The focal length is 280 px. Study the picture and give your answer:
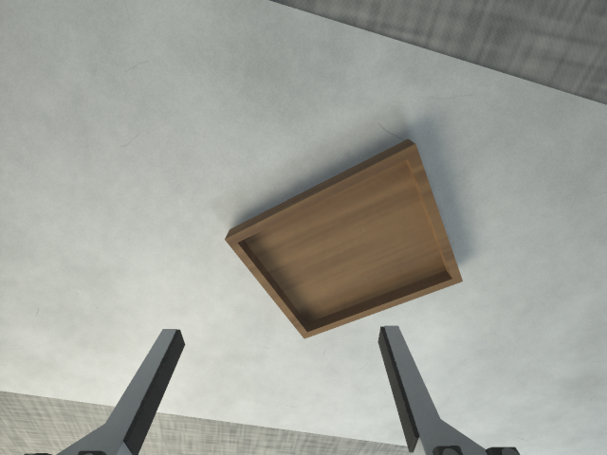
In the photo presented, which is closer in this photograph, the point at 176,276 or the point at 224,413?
the point at 176,276

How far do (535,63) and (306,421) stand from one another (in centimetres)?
29.2

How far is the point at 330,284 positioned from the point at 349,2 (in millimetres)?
135

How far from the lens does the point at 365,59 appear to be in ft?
0.371

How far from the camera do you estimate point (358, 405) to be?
0.236 m

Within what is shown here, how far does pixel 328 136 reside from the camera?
12.8cm

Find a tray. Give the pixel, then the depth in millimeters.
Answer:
(351,244), 153 millimeters

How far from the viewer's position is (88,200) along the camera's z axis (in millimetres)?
145

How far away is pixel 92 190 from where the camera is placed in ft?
0.466

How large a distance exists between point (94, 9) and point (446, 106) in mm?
147

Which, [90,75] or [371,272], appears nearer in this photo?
[90,75]

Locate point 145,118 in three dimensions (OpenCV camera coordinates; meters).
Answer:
(-0.071, -0.049, 0.125)

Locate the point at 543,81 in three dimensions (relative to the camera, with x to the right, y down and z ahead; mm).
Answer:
(102, -62, 117)

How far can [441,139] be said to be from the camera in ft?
0.422

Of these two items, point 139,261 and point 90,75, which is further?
point 139,261

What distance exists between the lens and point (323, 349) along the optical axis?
0.201 metres

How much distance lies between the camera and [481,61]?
11.4 cm

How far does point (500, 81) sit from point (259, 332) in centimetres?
19.1
